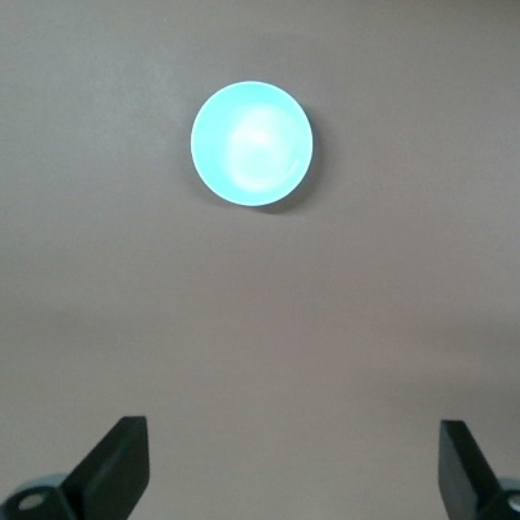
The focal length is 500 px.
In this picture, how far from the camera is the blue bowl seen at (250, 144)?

0.511 metres

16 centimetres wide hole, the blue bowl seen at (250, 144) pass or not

yes

